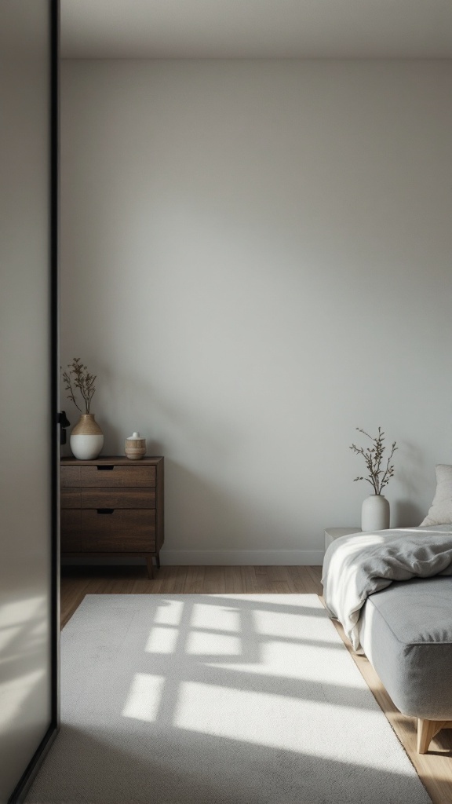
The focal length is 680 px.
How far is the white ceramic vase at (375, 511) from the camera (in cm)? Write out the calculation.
Endpoints: (375, 494), (375, 531)
Physical size ~ 22.1 cm
Size in the image = 531 - 494 = 37 px
Depth = focal length * physical size / size in the image = 680 * 22.1 / 37 = 406.2 cm
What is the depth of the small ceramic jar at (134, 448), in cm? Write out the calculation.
Endpoints: (135, 432), (135, 460)
Physical size ~ 17.2 cm
Size in the image = 460 - 432 = 28 px
Depth = focal length * physical size / size in the image = 680 * 17.2 / 28 = 417.7 cm
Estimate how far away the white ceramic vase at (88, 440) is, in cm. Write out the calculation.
Endpoints: (86, 413), (86, 460)
Physical size ~ 28.1 cm
Size in the image = 460 - 413 = 47 px
Depth = focal length * physical size / size in the image = 680 * 28.1 / 47 = 406.6 cm
